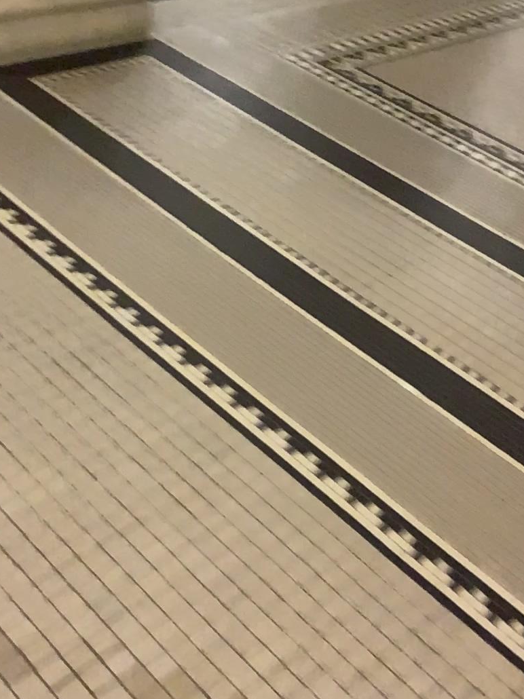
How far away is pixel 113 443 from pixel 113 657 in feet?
1.55

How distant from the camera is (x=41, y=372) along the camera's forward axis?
2167 millimetres

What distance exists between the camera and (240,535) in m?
1.91

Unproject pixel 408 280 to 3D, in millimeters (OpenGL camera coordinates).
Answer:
(361, 171, -2677)

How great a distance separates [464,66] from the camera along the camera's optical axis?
3948 millimetres

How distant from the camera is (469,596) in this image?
189cm

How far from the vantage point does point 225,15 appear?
3950 millimetres

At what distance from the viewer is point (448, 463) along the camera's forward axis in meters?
2.16

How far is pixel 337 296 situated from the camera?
2566 millimetres

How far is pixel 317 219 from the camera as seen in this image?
9.33 feet

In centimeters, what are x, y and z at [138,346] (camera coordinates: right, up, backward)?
(-26, 1, -229)

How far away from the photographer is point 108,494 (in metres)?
1.94

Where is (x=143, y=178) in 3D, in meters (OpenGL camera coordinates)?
(-0.32, 0.46, -2.86)
